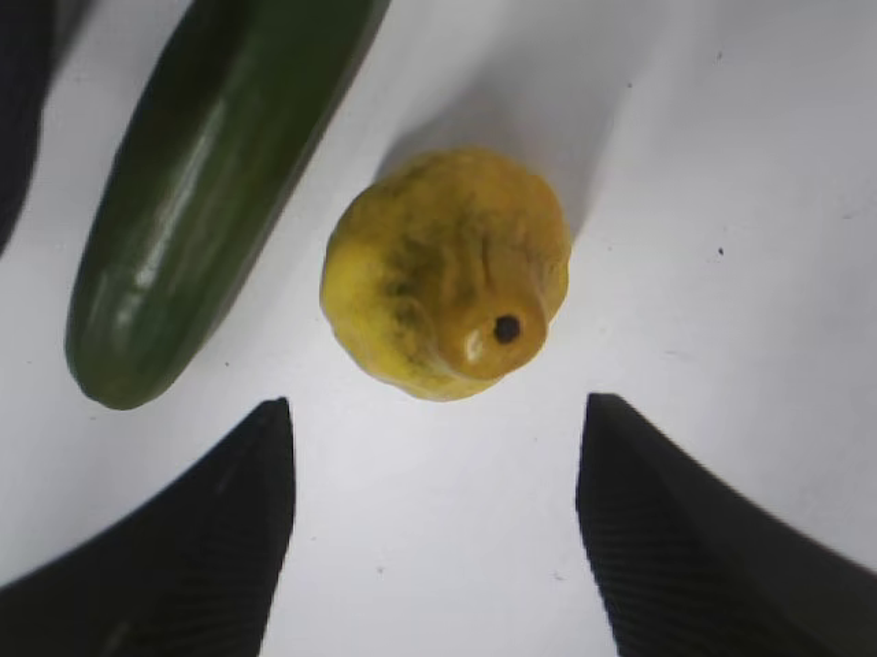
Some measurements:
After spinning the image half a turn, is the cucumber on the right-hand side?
yes
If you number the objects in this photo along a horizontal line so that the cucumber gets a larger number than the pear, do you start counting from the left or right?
right
